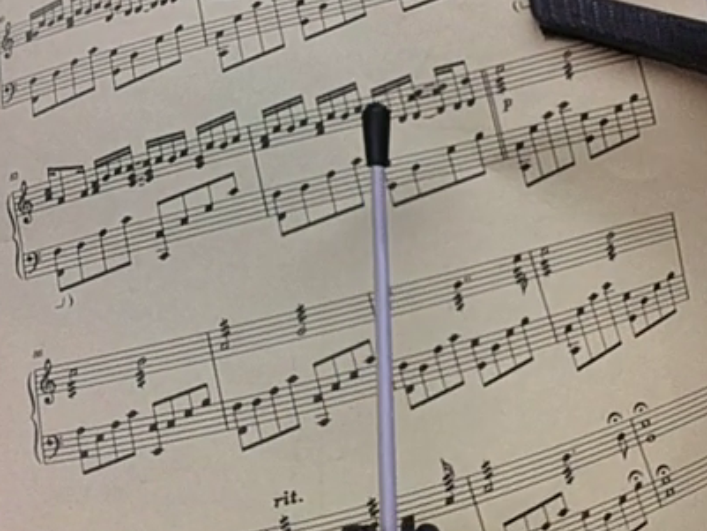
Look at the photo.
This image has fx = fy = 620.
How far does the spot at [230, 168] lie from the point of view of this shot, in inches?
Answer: 5.5 in
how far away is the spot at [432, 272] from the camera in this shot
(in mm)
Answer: 138 mm
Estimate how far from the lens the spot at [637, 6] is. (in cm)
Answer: 11.9 cm
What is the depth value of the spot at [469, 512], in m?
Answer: 0.126 m
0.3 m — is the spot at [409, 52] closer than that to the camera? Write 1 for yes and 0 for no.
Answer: 1
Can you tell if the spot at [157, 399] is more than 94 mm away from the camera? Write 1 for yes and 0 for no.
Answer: 1
